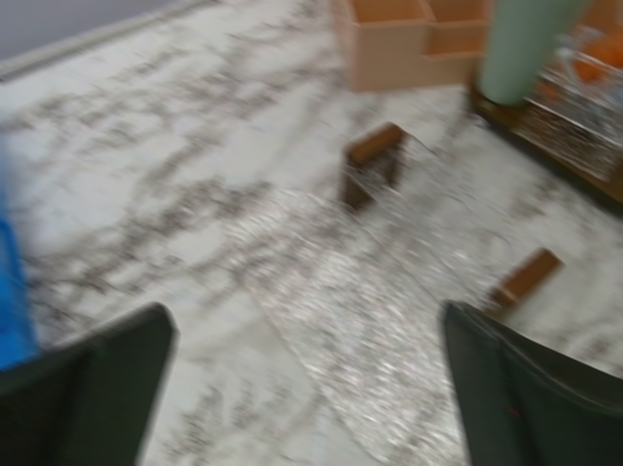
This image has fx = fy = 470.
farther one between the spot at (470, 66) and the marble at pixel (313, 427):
the spot at (470, 66)
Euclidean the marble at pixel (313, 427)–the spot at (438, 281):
0.17 meters
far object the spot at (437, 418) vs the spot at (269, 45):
the spot at (269, 45)
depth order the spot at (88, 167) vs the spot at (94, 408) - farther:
the spot at (88, 167)
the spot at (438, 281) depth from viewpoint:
0.42 meters
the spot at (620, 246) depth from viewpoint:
0.44 meters
